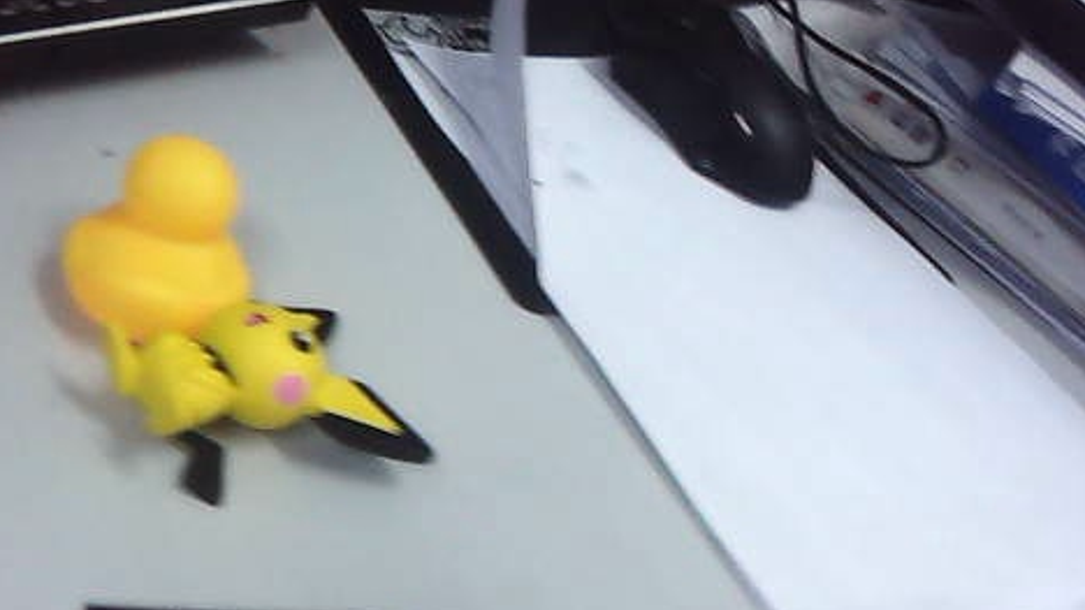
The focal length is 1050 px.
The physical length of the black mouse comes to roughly 0.103 m.
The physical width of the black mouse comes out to 0.056 m.
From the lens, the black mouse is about 0.451 m away.
